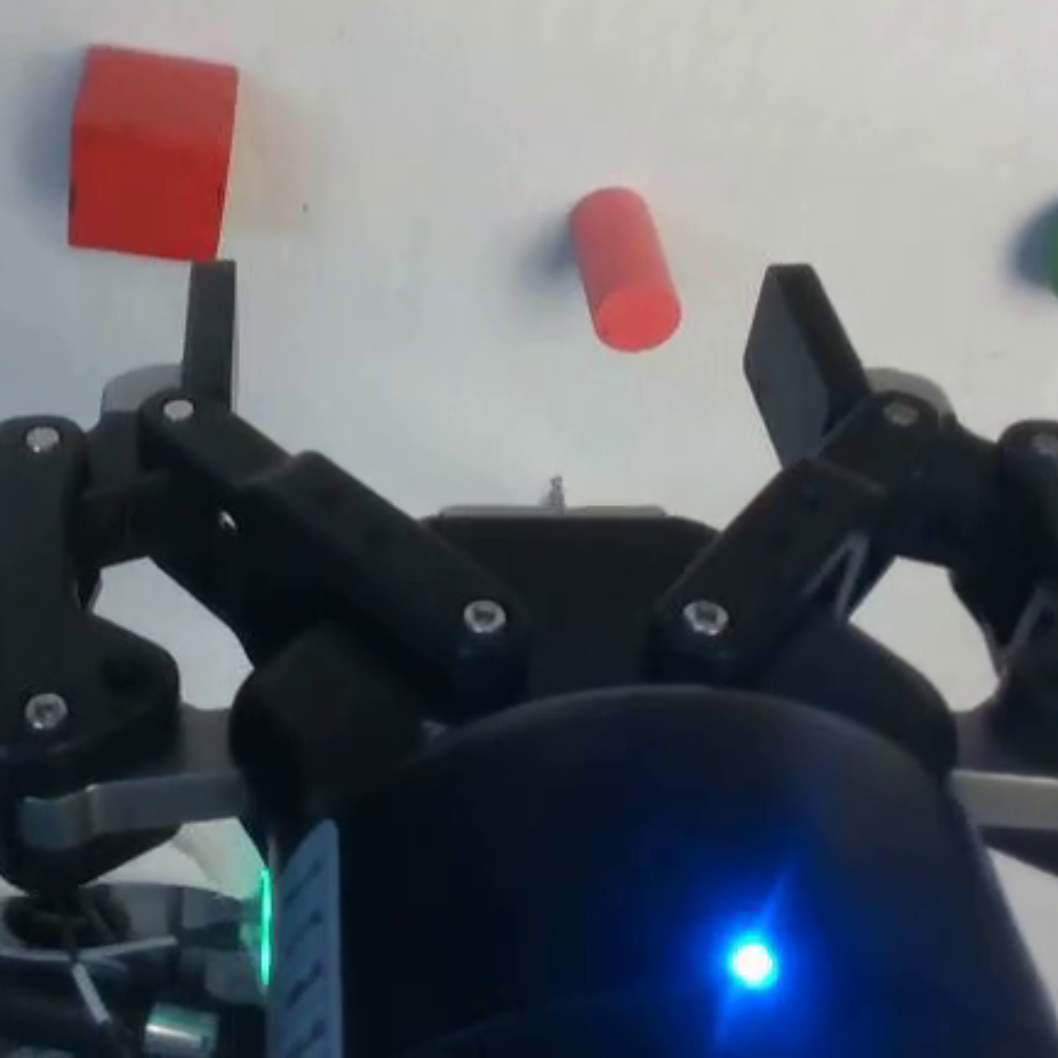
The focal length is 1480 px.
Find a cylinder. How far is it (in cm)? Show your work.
Pixel: (624, 267)
Endpoints: (582, 283), (665, 256)
Apparent size = √((665 - 582)² + (283 - 256)²) = 87 px
True size ≈ 2.9 cm
Depth = focal length × true size / apparent size = 1480 × 2.9 / 87 = 49.3 cm
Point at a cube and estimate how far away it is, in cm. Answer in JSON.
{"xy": [155, 150], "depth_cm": 46.5}
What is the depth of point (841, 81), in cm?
50.6
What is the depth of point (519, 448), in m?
0.61
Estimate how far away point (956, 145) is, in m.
0.52
